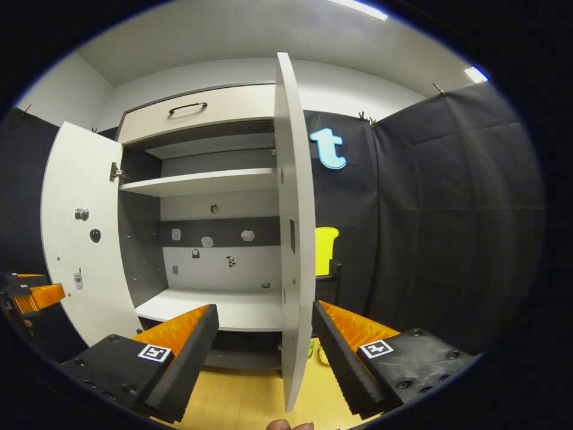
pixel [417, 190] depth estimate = 82.1 centimetres
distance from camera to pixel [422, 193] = 79.3 centimetres
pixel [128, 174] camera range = 43.3 centimetres
